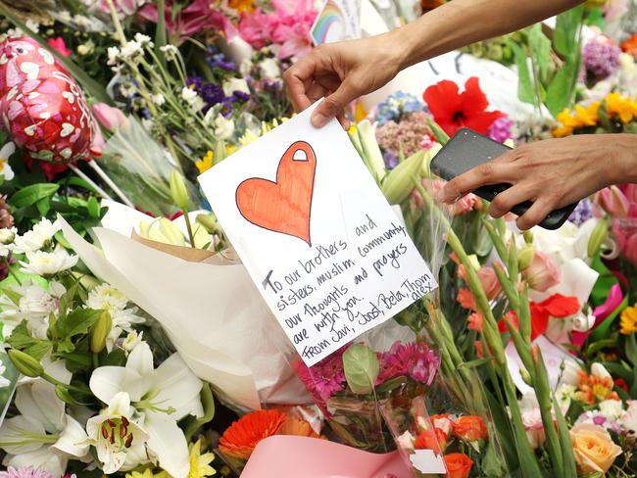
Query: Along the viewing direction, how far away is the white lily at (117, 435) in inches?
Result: 44.2 inches
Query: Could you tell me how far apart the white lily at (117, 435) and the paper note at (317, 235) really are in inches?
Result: 11.2 inches
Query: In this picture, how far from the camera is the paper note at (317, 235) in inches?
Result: 44.0 inches
